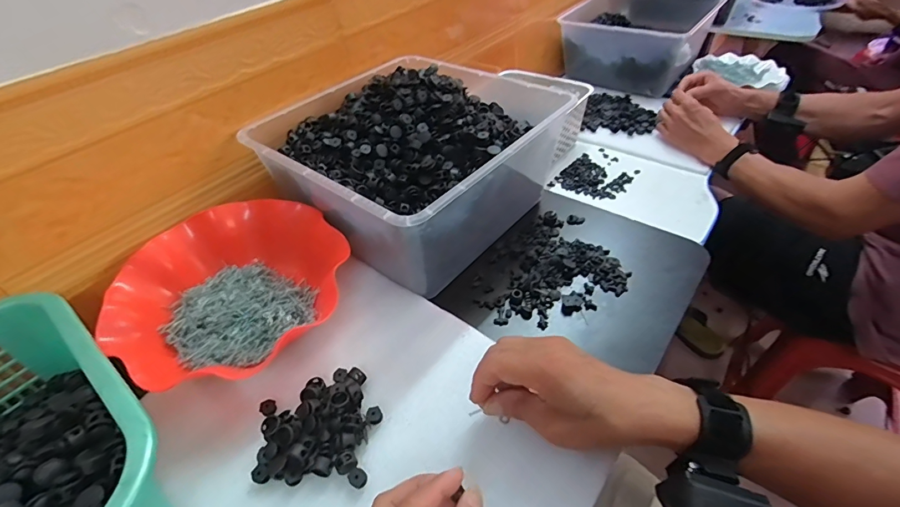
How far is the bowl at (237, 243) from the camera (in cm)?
43.5
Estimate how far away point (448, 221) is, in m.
0.472
